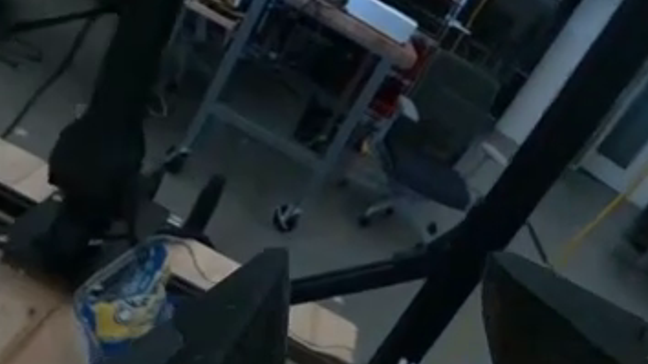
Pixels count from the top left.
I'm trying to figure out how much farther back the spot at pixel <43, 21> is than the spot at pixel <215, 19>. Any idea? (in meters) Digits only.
0.85
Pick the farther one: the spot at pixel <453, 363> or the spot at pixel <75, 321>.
spot at pixel <453, 363>
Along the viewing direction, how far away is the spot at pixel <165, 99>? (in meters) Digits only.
3.37
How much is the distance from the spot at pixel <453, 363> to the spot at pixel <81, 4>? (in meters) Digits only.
3.33
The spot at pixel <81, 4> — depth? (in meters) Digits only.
4.07
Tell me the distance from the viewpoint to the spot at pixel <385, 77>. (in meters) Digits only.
2.61
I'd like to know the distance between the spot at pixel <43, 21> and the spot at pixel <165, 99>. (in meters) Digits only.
0.91
